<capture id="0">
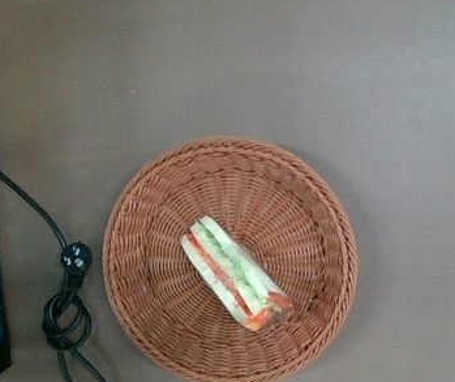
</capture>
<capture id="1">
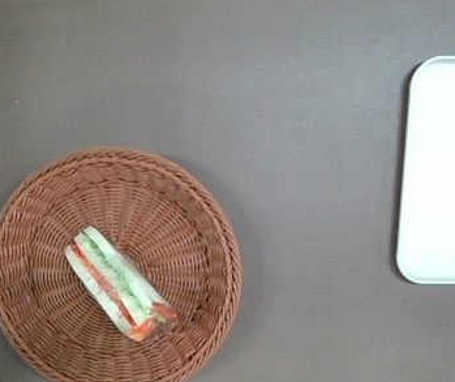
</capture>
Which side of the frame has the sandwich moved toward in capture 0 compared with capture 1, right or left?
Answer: right
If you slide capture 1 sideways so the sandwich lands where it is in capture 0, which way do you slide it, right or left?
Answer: right
